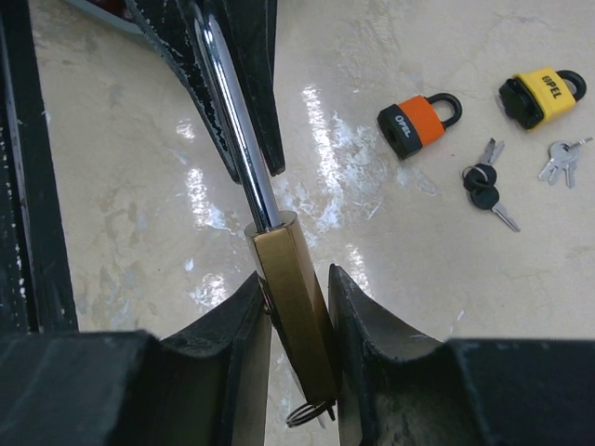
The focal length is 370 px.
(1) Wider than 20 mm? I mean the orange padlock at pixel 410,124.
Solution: yes
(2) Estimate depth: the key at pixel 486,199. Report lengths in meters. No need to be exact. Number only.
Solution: 0.31
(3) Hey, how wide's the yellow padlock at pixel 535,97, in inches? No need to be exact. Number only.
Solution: 2
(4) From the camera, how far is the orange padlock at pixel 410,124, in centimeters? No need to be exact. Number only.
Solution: 31
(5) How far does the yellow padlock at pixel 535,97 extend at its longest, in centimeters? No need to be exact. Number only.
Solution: 7
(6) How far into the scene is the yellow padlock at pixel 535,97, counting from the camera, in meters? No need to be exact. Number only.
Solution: 0.30
